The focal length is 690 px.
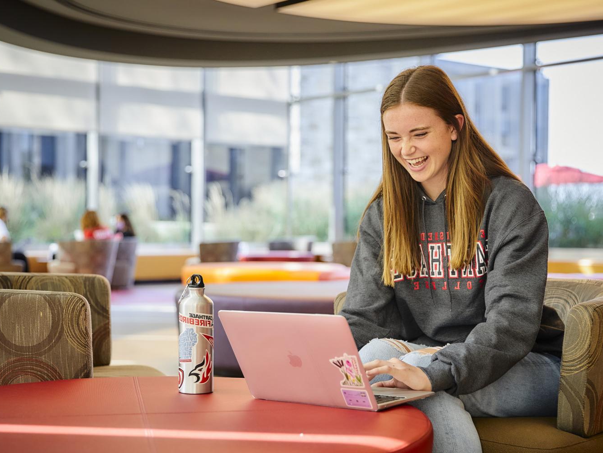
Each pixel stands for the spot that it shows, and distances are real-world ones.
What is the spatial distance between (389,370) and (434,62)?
9.41 meters

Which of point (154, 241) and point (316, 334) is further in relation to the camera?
point (154, 241)

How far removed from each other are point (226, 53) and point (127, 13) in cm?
121

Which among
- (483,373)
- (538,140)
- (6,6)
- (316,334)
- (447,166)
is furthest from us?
(538,140)

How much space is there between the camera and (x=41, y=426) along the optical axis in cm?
125

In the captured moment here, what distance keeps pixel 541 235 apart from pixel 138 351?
3.90 metres

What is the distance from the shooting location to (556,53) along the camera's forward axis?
349 inches

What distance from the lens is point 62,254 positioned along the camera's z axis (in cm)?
848

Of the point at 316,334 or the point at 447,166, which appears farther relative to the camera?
the point at 447,166

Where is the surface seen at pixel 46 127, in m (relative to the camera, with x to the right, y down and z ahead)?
(-3.90, -1.52, 10.56)

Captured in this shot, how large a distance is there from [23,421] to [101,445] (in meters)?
0.23

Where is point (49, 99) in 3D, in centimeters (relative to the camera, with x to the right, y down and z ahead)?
(-385, -194, 1056)

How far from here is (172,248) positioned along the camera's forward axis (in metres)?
11.8

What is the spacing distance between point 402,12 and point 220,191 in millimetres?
6938

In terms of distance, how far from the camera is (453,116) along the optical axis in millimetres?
1891

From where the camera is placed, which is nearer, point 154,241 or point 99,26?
point 99,26

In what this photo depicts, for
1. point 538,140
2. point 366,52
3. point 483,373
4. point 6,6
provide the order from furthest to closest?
point 538,140
point 366,52
point 6,6
point 483,373

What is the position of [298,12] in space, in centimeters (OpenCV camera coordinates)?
(-3, -175, 568)

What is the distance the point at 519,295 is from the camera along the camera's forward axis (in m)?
1.67

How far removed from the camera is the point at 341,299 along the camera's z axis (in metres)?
2.23

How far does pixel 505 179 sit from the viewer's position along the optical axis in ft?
6.14

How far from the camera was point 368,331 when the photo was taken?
1.87m

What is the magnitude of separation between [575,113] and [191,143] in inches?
245
